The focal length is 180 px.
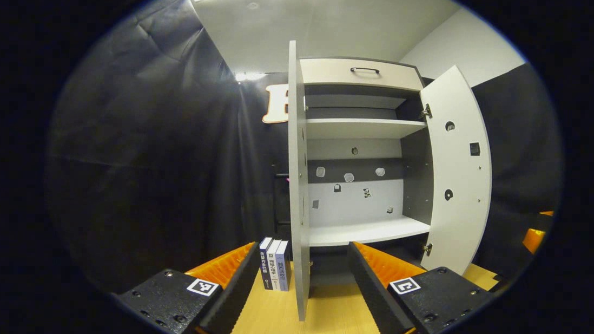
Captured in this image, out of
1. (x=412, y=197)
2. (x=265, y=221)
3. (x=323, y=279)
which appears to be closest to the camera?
(x=323, y=279)

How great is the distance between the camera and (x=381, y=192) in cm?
79.0

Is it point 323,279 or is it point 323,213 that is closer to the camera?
point 323,279

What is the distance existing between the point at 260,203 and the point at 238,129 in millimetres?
563

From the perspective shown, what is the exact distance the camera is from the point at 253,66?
1.191 meters

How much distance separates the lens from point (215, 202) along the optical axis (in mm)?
826

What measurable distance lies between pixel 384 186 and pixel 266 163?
68.8 centimetres

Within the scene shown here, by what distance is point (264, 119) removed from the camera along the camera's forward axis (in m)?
1.050

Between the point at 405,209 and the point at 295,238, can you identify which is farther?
the point at 405,209

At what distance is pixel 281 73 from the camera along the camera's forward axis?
108.3 cm

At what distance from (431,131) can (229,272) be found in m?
0.699

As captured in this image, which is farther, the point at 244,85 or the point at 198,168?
the point at 244,85

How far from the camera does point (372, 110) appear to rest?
0.799 m

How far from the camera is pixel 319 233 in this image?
0.635 meters

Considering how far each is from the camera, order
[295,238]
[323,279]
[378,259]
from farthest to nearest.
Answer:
[323,279], [295,238], [378,259]

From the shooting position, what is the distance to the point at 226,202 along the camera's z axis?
2.970 ft

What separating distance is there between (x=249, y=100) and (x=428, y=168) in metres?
1.137

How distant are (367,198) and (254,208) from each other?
0.664 meters

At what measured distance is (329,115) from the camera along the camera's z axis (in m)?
0.822

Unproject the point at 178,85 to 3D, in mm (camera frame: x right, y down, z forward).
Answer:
(-448, -349, 468)

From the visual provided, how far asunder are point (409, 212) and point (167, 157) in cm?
105.4

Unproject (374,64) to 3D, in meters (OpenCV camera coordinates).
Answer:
(0.307, -0.474, 0.530)

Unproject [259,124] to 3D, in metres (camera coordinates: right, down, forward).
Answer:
(-0.243, -0.308, 1.066)
